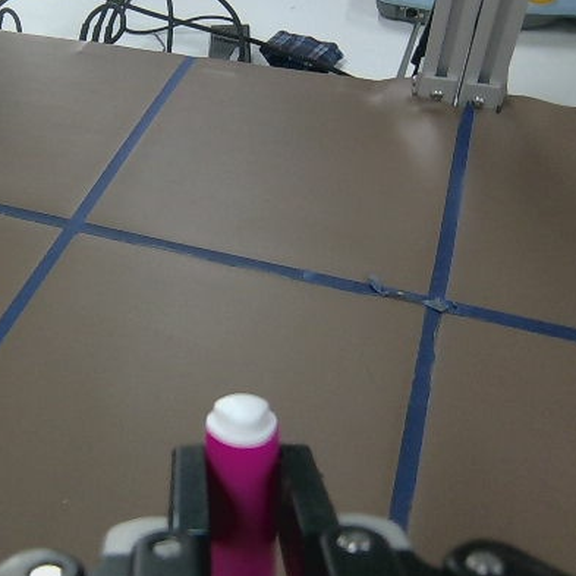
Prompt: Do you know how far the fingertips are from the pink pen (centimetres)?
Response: 2.8 centimeters.

